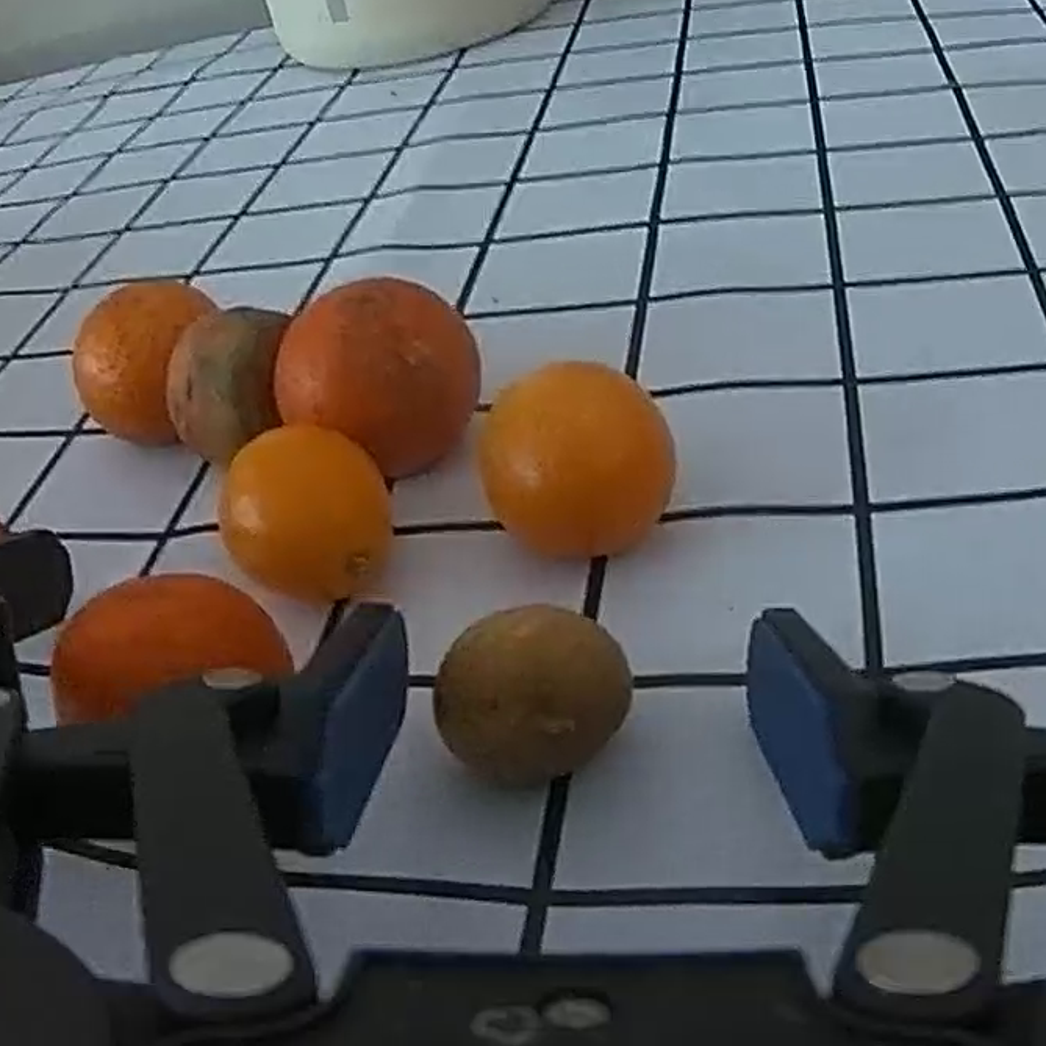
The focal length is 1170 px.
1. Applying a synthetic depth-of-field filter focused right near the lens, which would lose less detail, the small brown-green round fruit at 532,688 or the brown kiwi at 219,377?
the small brown-green round fruit
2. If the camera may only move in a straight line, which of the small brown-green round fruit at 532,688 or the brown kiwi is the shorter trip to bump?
the small brown-green round fruit
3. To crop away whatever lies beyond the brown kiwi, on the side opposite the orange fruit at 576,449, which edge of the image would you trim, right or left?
left
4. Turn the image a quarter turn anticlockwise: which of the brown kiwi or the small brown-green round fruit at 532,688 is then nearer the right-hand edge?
the small brown-green round fruit
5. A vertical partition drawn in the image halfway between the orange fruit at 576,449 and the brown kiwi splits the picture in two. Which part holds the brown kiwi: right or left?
left
